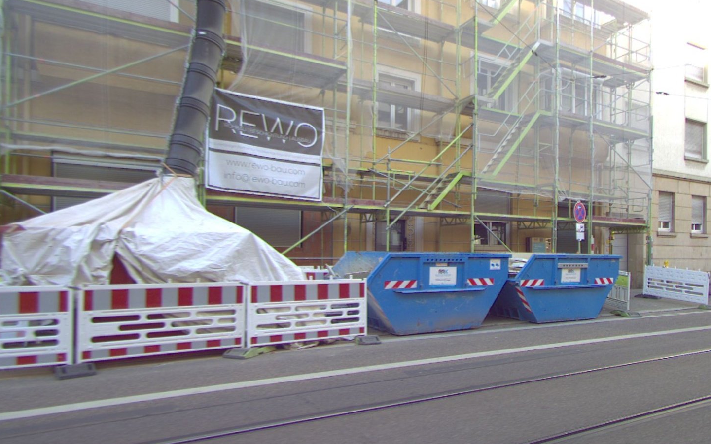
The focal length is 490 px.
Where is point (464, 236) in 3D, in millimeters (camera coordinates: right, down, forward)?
(3373, 421, 14757)

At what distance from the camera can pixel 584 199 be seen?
47.8 feet

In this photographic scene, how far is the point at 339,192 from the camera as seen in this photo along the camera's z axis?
13.0 m

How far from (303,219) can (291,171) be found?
2.33m

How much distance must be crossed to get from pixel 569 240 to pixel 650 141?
617 cm

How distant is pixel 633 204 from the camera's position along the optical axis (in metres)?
18.5

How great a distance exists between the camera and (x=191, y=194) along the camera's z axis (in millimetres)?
8819

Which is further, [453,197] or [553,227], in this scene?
[553,227]

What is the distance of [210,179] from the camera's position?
32.3 ft

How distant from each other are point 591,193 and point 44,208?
644 inches

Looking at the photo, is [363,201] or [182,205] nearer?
[182,205]

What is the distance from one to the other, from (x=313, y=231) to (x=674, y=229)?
638 inches

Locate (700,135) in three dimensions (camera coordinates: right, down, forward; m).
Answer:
(15.69, -3.83, 20.86)

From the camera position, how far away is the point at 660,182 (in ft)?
63.2

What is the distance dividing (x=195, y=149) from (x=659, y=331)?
9.03 meters

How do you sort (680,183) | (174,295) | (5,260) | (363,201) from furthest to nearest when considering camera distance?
(680,183), (363,201), (5,260), (174,295)

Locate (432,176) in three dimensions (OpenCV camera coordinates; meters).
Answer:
(2.21, -1.26, 13.87)

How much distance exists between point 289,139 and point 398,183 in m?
4.31

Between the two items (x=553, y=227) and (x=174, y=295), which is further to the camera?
(x=553, y=227)

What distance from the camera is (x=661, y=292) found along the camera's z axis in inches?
609

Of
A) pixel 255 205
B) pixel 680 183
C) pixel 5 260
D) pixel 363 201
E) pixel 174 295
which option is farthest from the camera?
pixel 680 183

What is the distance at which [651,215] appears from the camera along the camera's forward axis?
62.3 ft

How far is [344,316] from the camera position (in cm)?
1063
